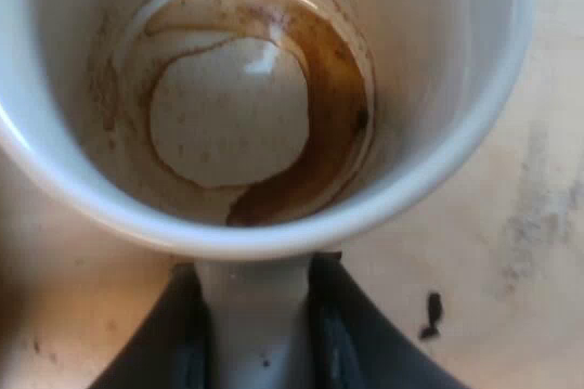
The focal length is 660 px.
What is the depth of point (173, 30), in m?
0.169
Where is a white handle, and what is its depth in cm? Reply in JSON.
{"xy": [255, 299], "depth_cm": 9.8}
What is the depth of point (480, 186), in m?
0.189
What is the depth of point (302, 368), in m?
0.097
